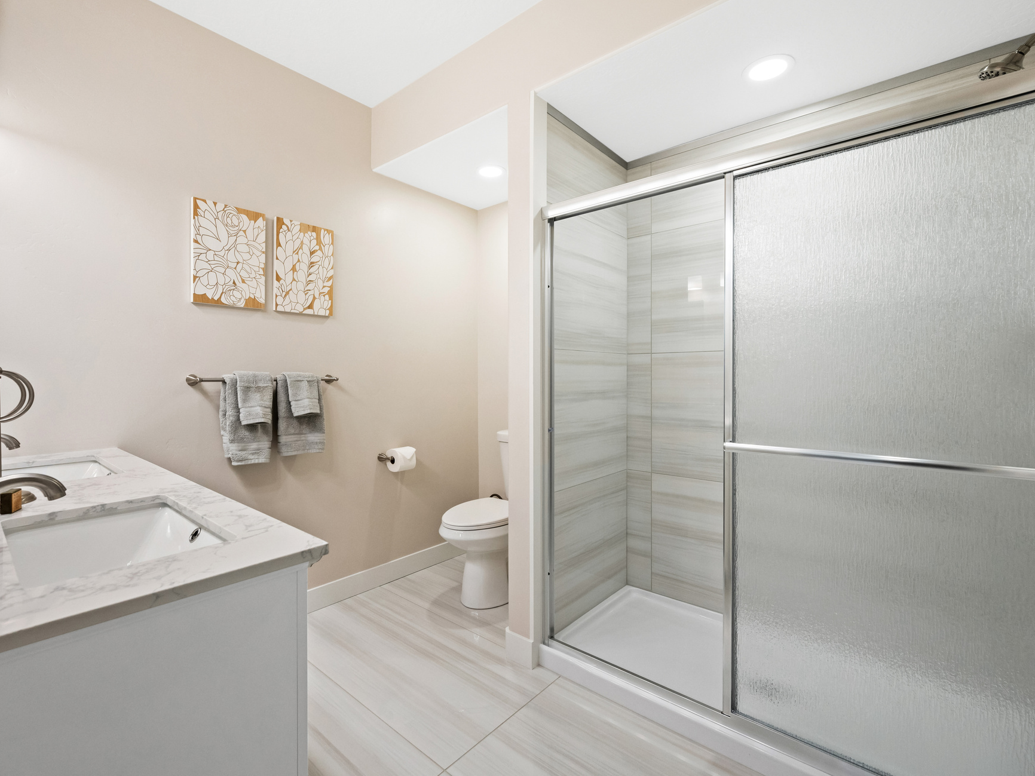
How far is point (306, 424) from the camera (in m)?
2.256
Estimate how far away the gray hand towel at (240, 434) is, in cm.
210.2
